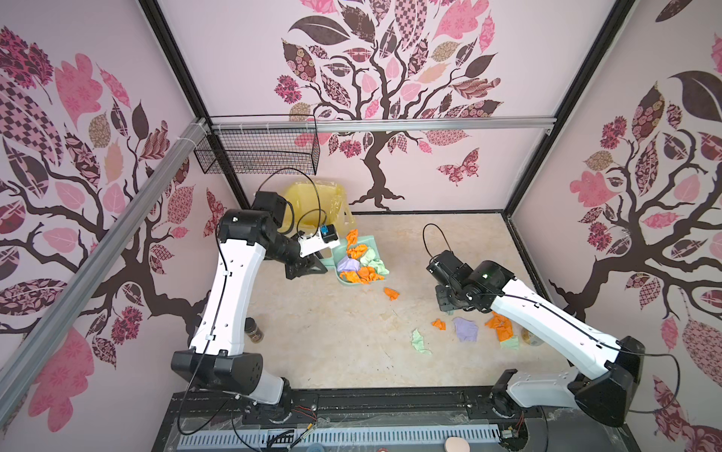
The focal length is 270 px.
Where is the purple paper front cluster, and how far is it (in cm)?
(467, 330), 89.2 cm
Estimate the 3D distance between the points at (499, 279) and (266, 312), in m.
0.76
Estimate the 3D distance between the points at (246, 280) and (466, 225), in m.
0.98
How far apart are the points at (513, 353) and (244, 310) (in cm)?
80.4
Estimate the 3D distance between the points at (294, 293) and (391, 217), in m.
0.53
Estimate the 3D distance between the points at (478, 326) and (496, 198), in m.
0.61
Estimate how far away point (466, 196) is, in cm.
122.2
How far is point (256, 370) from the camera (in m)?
0.47
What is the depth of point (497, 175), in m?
1.16
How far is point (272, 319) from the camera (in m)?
0.92
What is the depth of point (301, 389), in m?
0.79
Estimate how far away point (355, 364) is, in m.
0.83
